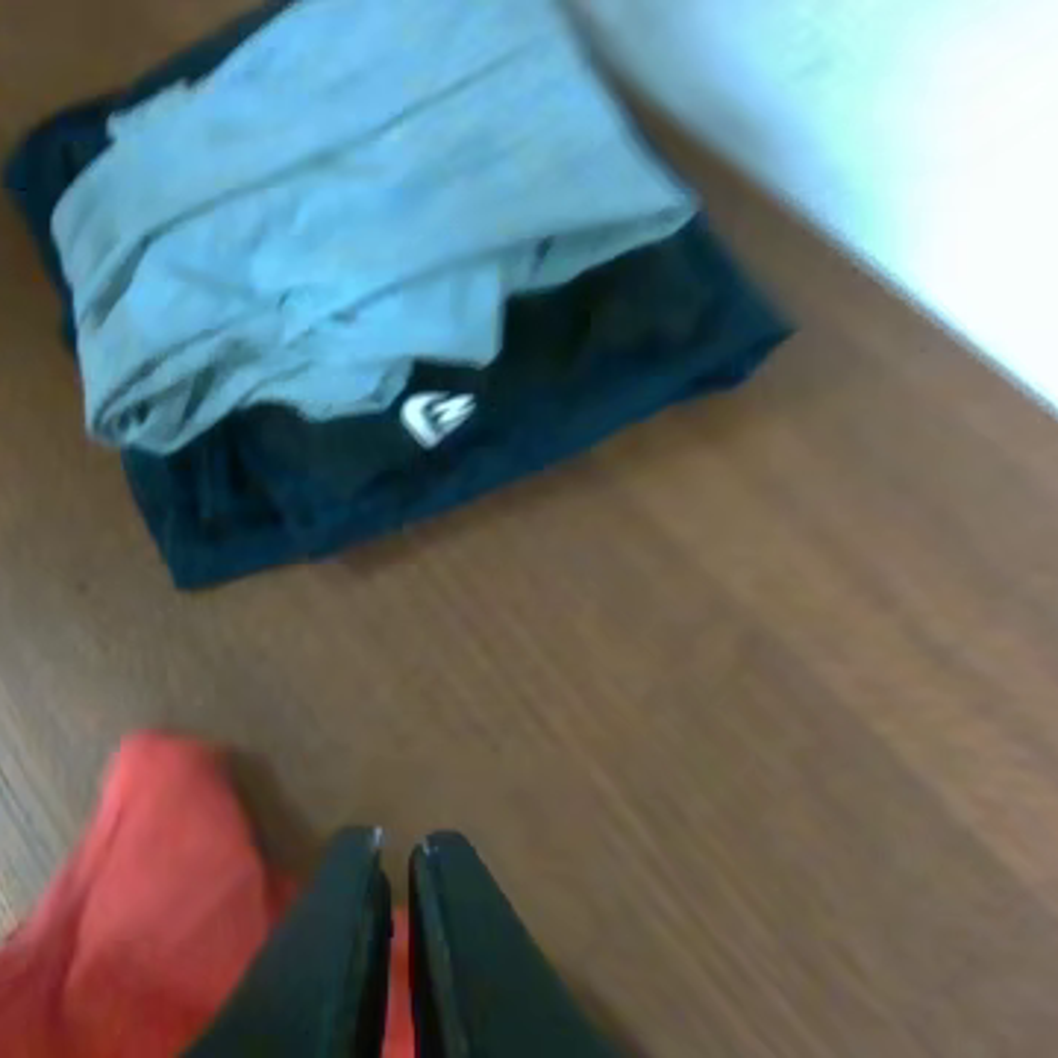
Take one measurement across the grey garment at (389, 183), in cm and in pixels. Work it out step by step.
Physical size ≈ 22.4 cm
Opposite edges: (86, 376), (587, 58)
Apparent size = √((587 − 86)² + (376 − 58)²) = 593 px
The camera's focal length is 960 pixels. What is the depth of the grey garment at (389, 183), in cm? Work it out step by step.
Depth = focal length × physical size ÷ apparent size = 960 × 22.4 ÷ 593 = 36.3 cm
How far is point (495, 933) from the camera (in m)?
0.069
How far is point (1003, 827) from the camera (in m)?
0.312
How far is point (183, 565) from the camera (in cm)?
37.6
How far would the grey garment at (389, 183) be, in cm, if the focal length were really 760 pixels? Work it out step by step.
Depth = focal length × physical size ÷ apparent size = 760 × 22.4 ÷ 593 = 28.7 cm
